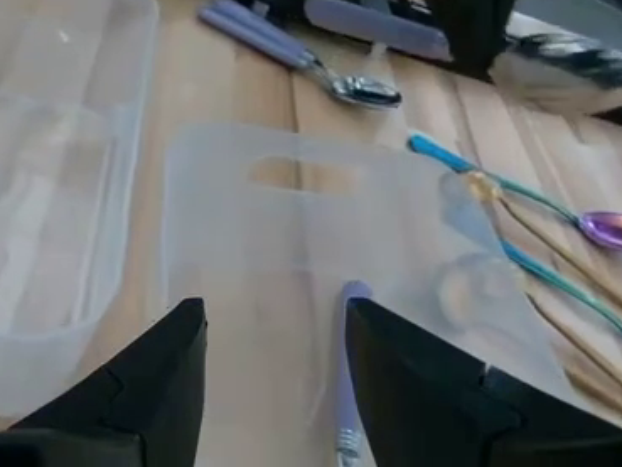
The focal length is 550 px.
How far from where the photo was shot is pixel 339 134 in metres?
0.401

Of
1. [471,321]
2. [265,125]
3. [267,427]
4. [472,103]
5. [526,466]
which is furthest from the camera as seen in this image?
[472,103]

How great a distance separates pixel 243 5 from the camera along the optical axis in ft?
1.475

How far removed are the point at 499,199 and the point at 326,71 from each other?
164 millimetres

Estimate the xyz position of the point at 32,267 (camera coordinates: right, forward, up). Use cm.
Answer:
(-12.8, 23.7, -1.6)

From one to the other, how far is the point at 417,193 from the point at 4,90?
0.275 meters

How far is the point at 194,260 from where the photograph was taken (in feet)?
0.914

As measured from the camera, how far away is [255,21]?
0.429 meters

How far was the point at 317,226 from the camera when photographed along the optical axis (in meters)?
0.332

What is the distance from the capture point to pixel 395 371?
0.281ft

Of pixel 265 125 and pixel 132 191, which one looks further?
pixel 265 125

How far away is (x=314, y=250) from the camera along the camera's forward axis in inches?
12.56

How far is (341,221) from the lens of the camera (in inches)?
13.54

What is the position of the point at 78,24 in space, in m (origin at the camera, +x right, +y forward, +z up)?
(-0.161, 0.357, 0.145)

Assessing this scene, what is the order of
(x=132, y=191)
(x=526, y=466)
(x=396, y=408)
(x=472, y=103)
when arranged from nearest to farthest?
(x=526, y=466)
(x=396, y=408)
(x=132, y=191)
(x=472, y=103)

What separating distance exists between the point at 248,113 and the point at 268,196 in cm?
7.4

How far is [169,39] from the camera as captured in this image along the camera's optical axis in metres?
0.390

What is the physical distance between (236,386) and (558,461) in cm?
20.6

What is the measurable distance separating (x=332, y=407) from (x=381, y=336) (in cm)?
18.2

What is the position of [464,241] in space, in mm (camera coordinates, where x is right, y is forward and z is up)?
(100, 382, -6)

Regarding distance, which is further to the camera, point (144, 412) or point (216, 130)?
point (216, 130)

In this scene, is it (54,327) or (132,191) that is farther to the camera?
(132,191)

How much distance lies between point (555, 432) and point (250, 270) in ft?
0.770
